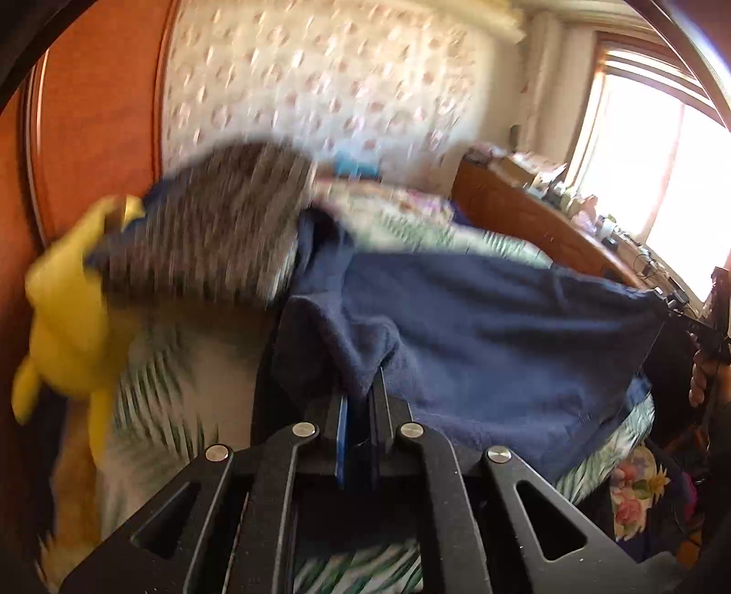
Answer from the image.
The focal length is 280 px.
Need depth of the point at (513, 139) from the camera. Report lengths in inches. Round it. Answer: ~70 inches
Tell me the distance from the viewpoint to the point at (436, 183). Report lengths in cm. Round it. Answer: ~210 centimeters
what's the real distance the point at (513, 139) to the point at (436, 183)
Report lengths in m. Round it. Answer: ~0.83 meters
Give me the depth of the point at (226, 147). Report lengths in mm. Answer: ~300 millimeters
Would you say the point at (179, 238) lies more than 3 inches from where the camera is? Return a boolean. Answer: true
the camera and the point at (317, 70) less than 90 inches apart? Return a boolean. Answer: true
